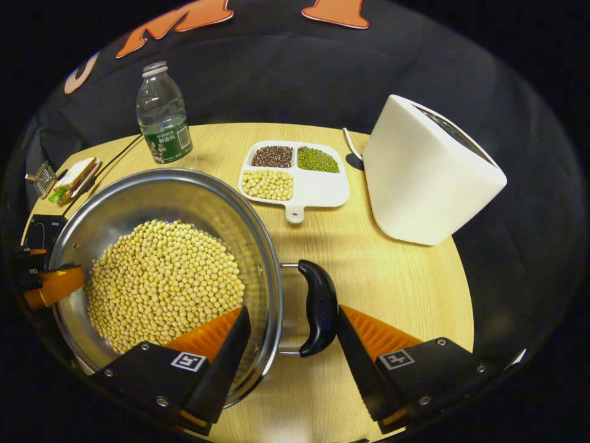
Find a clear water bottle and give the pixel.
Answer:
[162, 114]

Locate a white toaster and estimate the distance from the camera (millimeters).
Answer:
[427,172], 151 millimeters

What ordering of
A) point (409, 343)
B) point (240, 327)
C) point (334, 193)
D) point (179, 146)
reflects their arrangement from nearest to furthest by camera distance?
1. point (409, 343)
2. point (240, 327)
3. point (179, 146)
4. point (334, 193)

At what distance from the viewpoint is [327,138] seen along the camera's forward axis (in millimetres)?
373

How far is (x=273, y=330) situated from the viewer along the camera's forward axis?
0.324 feet

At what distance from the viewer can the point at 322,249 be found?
0.222 metres

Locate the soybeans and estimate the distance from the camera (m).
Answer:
[163, 283], 0.156 m

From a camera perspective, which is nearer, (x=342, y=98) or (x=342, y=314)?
(x=342, y=314)

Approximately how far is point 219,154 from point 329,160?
183 mm

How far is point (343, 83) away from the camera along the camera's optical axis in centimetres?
36.5

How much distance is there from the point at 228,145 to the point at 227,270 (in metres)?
0.255

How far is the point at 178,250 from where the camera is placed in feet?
0.602

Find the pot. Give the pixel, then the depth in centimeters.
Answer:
[166,247], 18.1 centimeters

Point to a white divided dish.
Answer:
[294,176]

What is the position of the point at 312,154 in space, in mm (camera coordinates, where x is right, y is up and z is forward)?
(29, 124, 301)

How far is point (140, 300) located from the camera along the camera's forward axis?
141mm

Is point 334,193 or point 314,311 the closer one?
point 314,311

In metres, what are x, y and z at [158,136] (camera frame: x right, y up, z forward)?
(-0.141, 0.103, 0.151)

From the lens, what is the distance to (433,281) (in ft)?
0.704

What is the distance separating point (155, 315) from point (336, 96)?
59.2 centimetres

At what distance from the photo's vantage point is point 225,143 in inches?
12.61

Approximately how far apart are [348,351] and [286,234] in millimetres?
157
